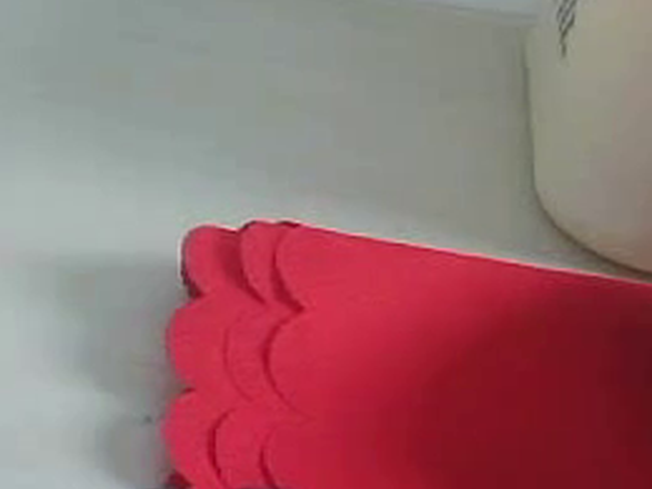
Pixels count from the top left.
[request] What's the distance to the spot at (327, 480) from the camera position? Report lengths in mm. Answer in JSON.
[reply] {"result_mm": 362}
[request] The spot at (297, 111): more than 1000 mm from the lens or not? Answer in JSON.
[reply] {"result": false}
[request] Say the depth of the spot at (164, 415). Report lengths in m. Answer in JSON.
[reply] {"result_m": 0.377}
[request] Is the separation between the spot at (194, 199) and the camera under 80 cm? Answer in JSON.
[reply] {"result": true}
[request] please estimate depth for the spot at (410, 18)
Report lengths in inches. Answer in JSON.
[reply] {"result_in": 25.9}
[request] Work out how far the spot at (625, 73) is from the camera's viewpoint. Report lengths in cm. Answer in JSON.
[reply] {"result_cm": 45.9}
